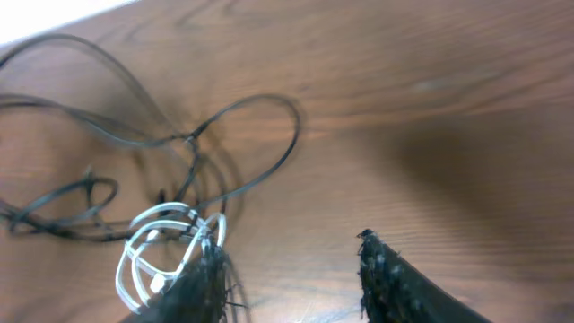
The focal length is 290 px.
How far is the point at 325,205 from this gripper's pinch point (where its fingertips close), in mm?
232

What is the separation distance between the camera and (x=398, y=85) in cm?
33.9

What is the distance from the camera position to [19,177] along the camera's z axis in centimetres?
49.6

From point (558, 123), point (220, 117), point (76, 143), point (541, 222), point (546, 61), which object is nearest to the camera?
point (541, 222)

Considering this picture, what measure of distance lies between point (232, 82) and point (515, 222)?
14.36 inches

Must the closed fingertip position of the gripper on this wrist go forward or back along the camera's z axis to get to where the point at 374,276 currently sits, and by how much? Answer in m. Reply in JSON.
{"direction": "back", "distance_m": 0.018}

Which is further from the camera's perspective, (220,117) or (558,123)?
(220,117)

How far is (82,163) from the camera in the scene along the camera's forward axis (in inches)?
18.07

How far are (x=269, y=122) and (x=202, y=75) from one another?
0.478 ft

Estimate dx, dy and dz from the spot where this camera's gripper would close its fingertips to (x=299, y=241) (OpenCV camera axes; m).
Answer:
(0.016, 0.054, 0.223)

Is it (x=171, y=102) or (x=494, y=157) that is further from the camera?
(x=171, y=102)

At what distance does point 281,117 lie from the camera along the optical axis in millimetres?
375

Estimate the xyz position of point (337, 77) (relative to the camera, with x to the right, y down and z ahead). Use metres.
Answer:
(0.067, -0.104, 0.367)

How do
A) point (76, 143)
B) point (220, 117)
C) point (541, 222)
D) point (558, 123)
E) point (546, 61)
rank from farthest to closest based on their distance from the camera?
point (76, 143) > point (220, 117) > point (546, 61) > point (558, 123) > point (541, 222)

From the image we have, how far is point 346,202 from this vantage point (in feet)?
1.036

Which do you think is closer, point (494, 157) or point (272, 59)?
point (494, 157)

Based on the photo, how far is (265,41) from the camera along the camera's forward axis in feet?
1.386

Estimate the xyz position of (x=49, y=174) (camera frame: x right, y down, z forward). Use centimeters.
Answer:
(-38.7, 2.3, 47.5)

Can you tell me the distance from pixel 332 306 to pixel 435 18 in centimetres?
35.2

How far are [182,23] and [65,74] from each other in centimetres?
25.9

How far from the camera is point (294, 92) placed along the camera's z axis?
38.0 cm

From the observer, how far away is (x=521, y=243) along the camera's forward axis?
0.257m

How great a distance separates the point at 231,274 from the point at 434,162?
0.252 meters

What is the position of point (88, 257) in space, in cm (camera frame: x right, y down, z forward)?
(-27.1, 13.4, 39.9)

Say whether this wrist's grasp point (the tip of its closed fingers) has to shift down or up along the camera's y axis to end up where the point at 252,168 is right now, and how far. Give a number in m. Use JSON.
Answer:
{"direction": "up", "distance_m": 0.025}

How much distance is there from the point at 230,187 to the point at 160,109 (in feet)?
0.598

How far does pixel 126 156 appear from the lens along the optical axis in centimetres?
43.4
